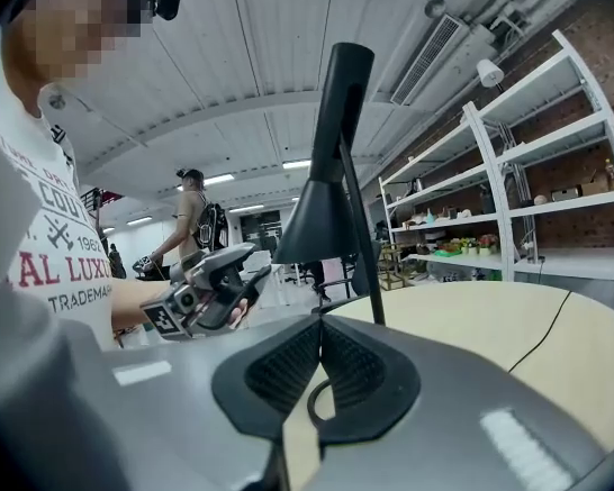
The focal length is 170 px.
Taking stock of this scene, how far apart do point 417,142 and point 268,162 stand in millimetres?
2936

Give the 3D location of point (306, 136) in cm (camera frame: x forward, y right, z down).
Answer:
(263.2, -3.4, -190.9)

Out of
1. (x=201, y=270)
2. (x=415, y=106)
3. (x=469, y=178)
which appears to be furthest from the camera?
(x=415, y=106)

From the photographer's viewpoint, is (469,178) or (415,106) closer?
(469,178)

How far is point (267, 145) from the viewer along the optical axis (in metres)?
2.740

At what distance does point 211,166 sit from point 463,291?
13.368 feet

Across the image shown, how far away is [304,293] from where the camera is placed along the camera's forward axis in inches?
138.97

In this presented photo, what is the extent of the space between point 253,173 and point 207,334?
12.978 feet

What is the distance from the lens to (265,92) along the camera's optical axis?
154.4 centimetres

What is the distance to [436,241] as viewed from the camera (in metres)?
2.055

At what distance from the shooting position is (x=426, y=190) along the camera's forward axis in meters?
1.646

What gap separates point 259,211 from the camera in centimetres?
474.7

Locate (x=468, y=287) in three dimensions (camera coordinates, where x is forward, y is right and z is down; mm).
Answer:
(552, 702, 196)

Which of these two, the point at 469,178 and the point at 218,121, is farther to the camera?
the point at 218,121

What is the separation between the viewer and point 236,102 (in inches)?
61.88

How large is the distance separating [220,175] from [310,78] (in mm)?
2211

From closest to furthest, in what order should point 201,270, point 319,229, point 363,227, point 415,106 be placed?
point 363,227
point 319,229
point 201,270
point 415,106

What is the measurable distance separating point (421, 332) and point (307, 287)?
357.9 centimetres

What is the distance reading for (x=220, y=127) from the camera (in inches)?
79.29

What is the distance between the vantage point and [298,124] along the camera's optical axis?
2.274 m

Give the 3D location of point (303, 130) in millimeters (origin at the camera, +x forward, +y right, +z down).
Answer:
(2463, -91, -1901)

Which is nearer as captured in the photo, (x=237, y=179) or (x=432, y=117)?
(x=432, y=117)

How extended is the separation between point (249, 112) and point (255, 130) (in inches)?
27.33
